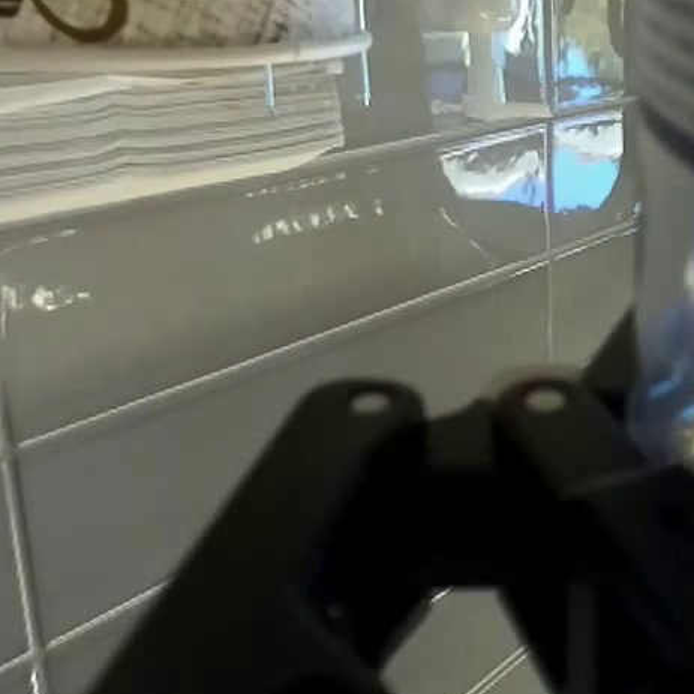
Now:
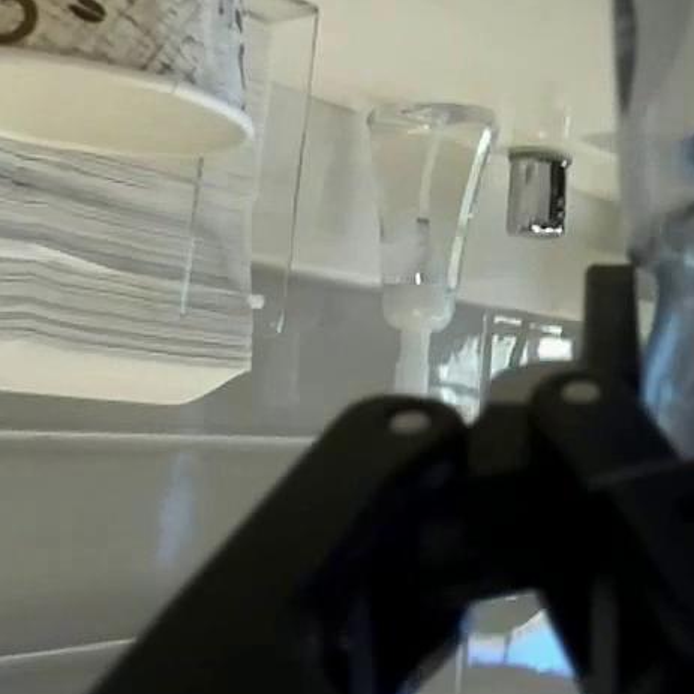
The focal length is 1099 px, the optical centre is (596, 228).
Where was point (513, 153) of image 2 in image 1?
out of view
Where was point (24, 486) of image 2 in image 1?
[134, 248]
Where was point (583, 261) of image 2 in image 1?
out of view
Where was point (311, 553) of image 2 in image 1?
on the gripper
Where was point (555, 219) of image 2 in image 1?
out of view
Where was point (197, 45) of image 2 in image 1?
out of view
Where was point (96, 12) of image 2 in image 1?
out of view
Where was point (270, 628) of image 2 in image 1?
on the gripper
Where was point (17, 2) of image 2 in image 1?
out of view
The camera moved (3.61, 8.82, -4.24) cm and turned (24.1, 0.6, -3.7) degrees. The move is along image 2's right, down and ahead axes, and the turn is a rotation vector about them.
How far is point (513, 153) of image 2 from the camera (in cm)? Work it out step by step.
Same point in image 1: out of view, so can't triangulate
Estimated depth ~ 76.0 cm
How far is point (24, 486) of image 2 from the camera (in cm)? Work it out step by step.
Same point in image 1: (134, 248)
Lens distortion: small
Without the rotation = (134, 248) rotated by (-24.1, -0.6, 3.7) degrees = (58, 709)
Disparity in y = 709 - 486 = 223 px
Pixels from centre = 709 - 228 = 481 px
Depth = (focal length * move down - pixels from centre * move ahead) / disparity = (1099 * 8.82 - 481 * (-4.24)) / 223 = (9693.18 - (-2039.44)) / 223 = 11732.62 / 223 = 52.6 cm
